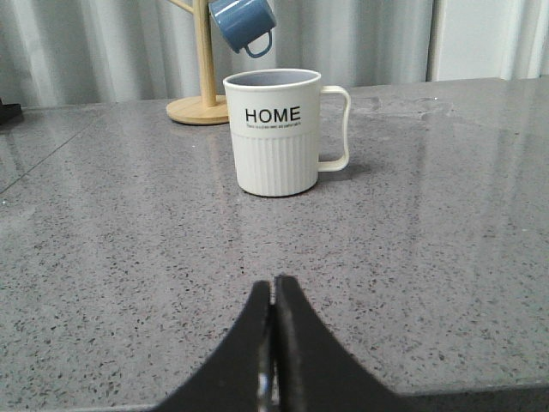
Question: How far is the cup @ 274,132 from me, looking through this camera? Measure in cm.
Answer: Approx. 32.8 cm

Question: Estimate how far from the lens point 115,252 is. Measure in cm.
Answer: Approx. 29.4 cm

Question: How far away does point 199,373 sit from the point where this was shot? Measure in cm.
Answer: Approx. 7.2 cm

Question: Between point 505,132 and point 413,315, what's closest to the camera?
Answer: Point 413,315

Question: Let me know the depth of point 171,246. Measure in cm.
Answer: Approx. 29.7 cm

